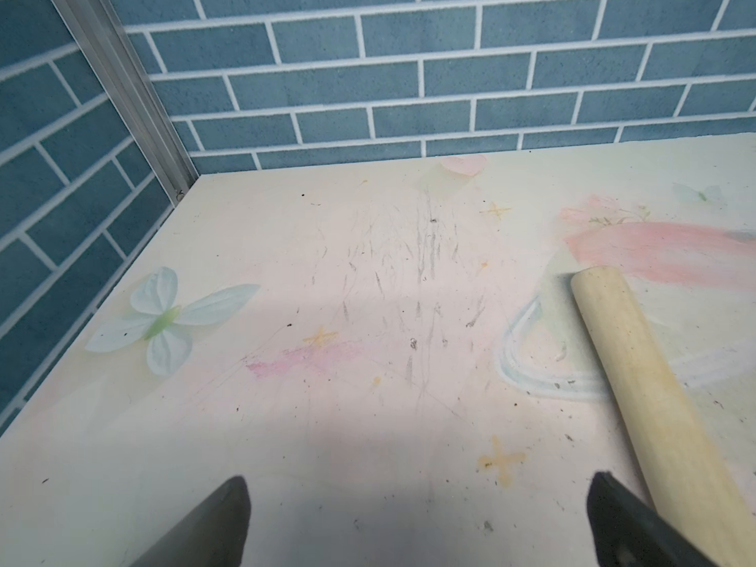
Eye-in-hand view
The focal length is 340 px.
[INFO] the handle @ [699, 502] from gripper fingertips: 132 millimeters.
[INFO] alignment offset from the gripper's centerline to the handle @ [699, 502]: Right: 118 millimeters, down: 52 millimeters.
